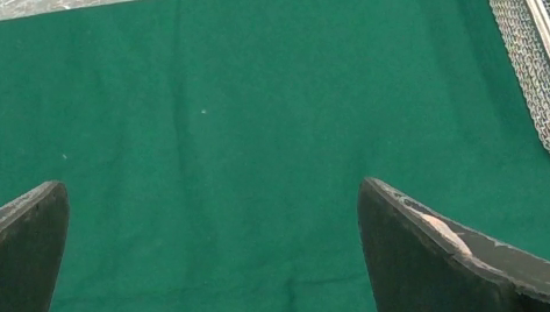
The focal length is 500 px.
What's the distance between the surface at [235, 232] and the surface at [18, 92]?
26 centimetres
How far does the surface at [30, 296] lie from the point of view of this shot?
12 centimetres
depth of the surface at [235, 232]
40 centimetres
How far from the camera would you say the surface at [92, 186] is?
42 centimetres
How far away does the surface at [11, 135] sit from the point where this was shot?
45 centimetres
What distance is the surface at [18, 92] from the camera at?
47 centimetres
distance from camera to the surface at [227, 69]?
47 centimetres
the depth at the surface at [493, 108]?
44 centimetres
